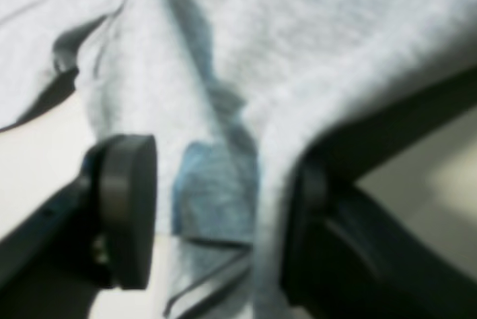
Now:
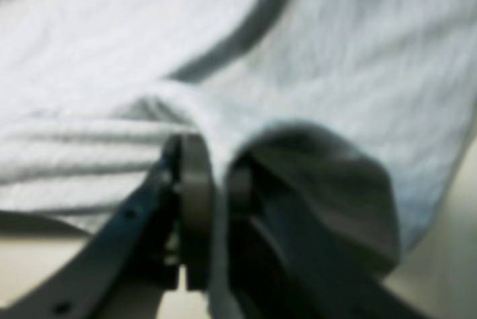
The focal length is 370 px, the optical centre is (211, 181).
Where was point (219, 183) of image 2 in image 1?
moved
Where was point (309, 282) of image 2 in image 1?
on the gripper
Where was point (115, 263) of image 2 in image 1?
on the gripper
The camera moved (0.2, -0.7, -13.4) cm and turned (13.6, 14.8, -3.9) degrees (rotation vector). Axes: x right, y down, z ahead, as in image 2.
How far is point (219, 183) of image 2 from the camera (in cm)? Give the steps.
Match in image 1: it moved, so can't triangulate
Estimated depth ≈ 9.3 cm
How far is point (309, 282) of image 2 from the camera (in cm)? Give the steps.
Match in image 1: it moves with the camera, so can't triangulate
Estimated depth ≈ 6.2 cm
